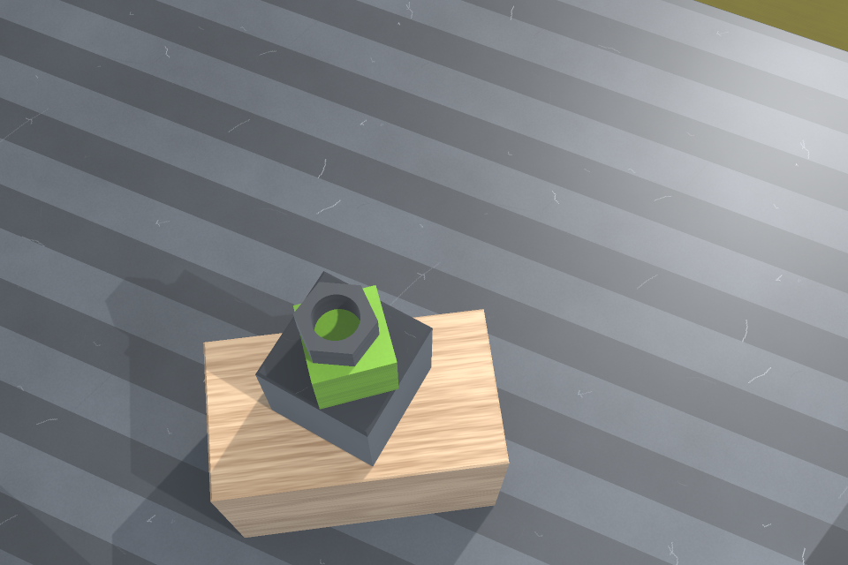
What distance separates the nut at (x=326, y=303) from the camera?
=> 26.8 centimetres
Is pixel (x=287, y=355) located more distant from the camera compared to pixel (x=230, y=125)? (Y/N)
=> N
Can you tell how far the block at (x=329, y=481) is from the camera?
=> 31.6 centimetres
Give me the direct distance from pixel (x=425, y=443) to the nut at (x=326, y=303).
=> 7.5 centimetres
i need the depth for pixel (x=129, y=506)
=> 38.0 centimetres
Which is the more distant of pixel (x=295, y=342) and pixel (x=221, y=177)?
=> Pixel (x=221, y=177)
